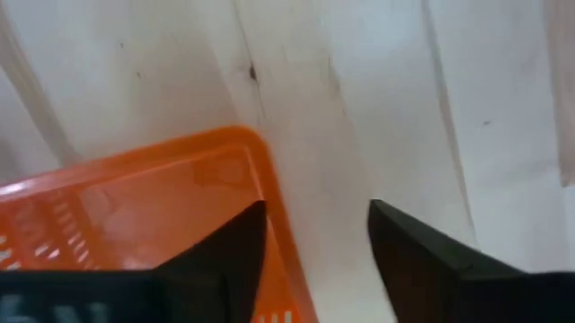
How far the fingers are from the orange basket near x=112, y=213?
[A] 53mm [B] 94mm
[B]
